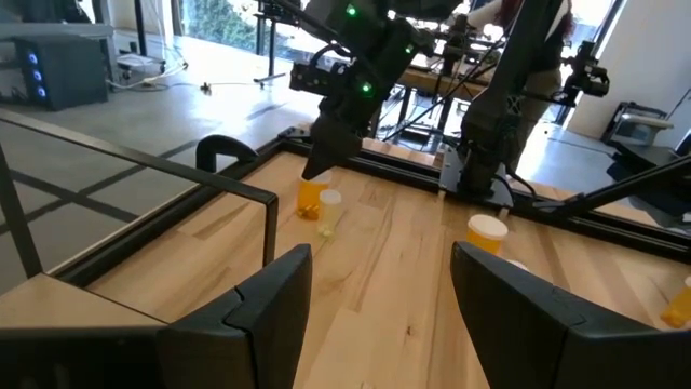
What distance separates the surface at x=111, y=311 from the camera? 25.8 cm
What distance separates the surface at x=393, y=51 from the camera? 37.8 cm
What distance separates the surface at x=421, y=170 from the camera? 66.6 cm
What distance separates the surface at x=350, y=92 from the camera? 40.0 cm
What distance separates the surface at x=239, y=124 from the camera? 298.1 cm
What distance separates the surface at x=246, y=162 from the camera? 57.4 cm
